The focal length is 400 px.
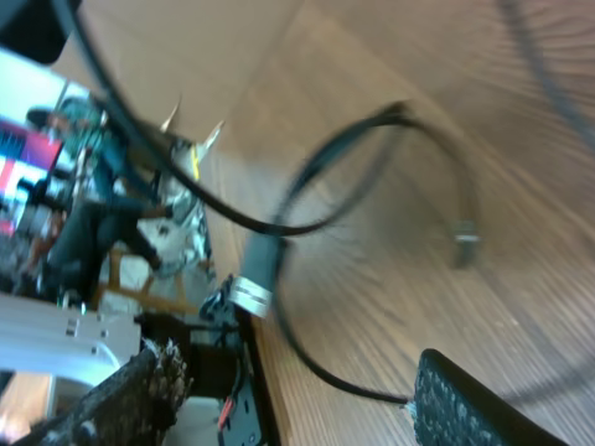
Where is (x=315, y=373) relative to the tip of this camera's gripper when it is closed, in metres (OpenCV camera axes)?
(0.019, 0.128, 0.339)

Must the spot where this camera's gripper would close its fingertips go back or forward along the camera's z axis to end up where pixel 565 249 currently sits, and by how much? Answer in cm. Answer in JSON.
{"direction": "forward", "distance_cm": 18.8}

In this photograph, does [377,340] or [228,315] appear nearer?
[377,340]

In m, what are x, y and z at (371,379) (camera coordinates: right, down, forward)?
(0.069, 0.147, 0.376)

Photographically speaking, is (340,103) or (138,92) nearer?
(340,103)

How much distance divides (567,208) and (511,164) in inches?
2.46

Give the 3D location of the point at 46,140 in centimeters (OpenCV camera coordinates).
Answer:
(-175.2, -57.6, 280.1)

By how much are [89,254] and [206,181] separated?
1264 millimetres

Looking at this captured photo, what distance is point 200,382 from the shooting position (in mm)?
462

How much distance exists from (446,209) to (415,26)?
0.851 ft

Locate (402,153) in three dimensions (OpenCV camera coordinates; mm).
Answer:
(115, -77, 439)

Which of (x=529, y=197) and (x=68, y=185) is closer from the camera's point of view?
(x=529, y=197)

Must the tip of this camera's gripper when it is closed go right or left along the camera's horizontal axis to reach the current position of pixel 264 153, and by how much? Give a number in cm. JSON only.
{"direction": "left", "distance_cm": 5.7}

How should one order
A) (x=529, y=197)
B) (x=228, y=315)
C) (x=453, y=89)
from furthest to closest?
(x=228, y=315) → (x=453, y=89) → (x=529, y=197)

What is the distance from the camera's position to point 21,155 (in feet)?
8.904

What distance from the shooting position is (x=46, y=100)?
11.117ft

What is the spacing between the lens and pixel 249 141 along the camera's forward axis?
2.487 ft

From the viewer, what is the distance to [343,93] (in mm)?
566

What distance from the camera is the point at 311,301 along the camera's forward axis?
0.476 metres

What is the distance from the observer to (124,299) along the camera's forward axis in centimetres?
191.1

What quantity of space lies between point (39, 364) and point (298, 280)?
28.2 cm

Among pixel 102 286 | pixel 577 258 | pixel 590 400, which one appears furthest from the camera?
pixel 102 286

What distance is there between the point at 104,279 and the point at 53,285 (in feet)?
0.676

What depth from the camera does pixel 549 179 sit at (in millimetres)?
307

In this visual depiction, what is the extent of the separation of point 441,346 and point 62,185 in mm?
3006

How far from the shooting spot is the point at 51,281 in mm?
1780

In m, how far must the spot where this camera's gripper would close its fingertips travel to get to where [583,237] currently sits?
0.271
